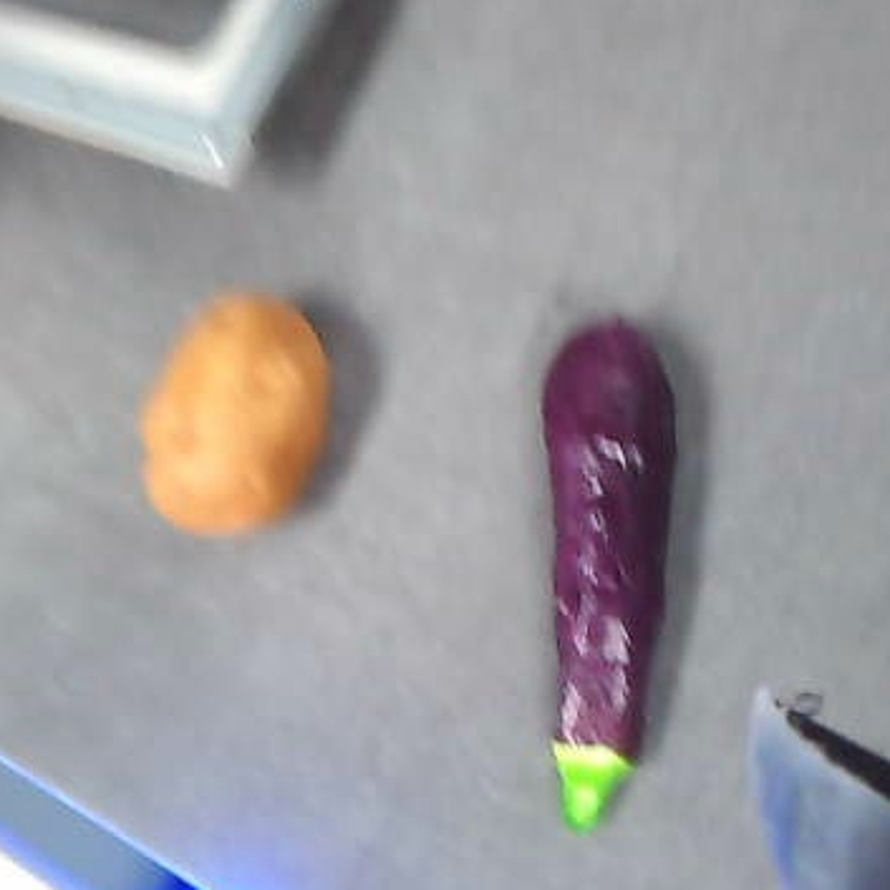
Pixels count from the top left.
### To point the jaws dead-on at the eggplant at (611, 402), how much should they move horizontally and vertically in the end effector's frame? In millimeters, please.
Right: 77 millimetres; down: 28 millimetres

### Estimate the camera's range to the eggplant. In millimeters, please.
Around 368 millimetres

